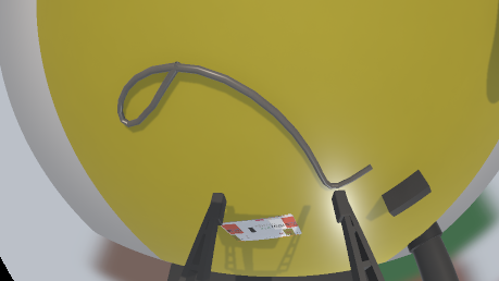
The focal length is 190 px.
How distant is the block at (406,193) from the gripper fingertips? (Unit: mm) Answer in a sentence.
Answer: The block at (406,193) lies roughly 136 mm from the fingertips.
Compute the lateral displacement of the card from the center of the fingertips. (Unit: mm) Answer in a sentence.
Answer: The TCP must translate sideways to align with the card, by 17 mm to the left.
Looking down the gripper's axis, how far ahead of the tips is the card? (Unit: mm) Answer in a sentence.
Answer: The card lies ahead of the gripper tips, along the gripper axis, by 33 mm.
